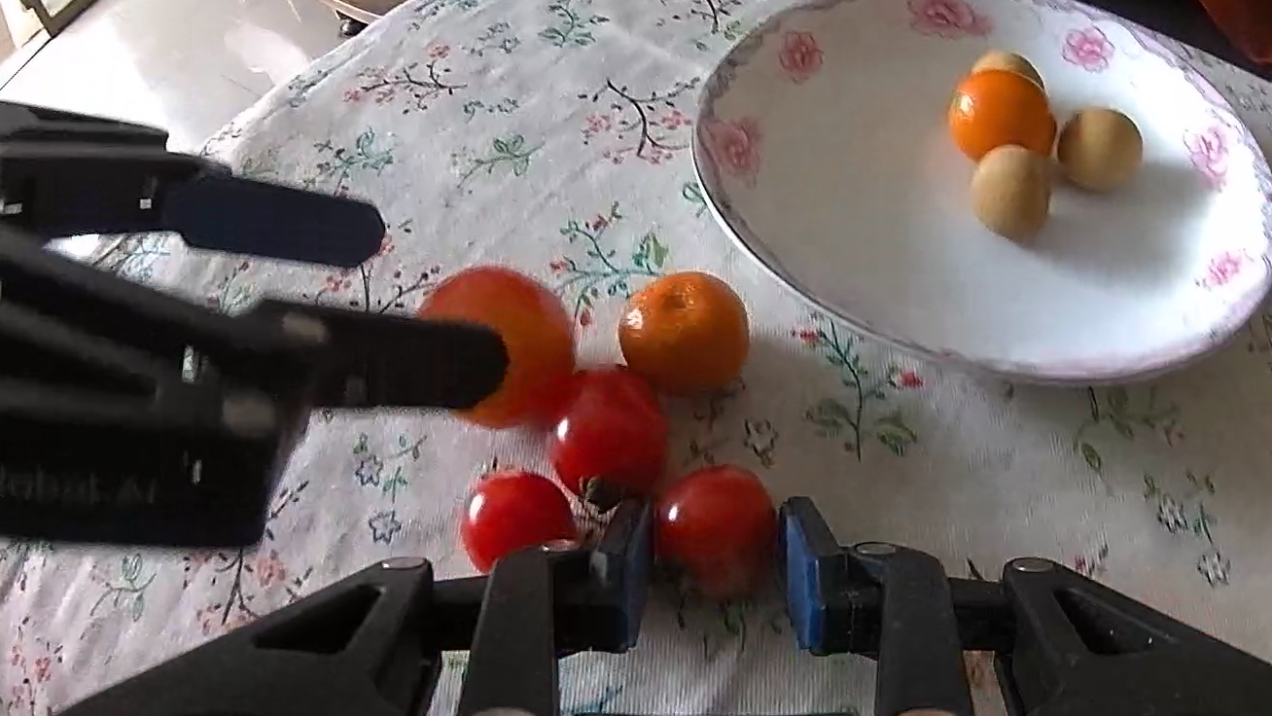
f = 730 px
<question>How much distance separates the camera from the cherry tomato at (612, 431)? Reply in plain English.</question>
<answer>The cherry tomato at (612, 431) sits about 6.6 inches away.</answer>
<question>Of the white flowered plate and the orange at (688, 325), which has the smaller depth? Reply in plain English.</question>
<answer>The orange.</answer>
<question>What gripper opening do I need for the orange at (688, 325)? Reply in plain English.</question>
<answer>Probably around 1.3 inches.</answer>
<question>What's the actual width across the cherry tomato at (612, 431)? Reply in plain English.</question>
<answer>It measures about 1.1 inches.</answer>
